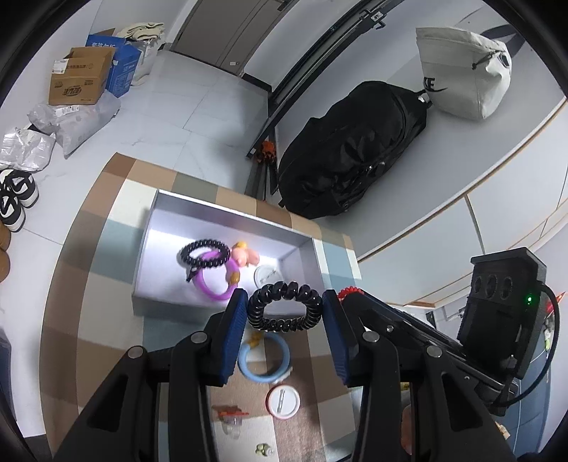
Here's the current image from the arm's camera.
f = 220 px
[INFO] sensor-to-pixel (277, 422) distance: 0.171 m
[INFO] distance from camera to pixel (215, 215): 0.203 m
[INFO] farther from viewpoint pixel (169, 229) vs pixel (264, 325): Pixel (169, 229)
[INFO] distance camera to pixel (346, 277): 0.361 m
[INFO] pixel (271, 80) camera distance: 1.839 m
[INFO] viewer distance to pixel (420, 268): 0.651 m
